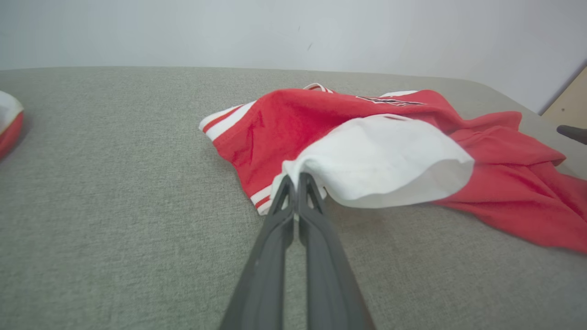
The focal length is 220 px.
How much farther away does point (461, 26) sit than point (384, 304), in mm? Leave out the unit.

462

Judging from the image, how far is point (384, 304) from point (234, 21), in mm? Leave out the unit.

536

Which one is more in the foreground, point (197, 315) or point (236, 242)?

point (197, 315)

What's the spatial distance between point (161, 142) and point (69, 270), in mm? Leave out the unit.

112

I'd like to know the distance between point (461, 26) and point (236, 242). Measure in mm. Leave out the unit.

825

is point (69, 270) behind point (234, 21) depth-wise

nope

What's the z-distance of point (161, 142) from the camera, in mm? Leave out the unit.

194

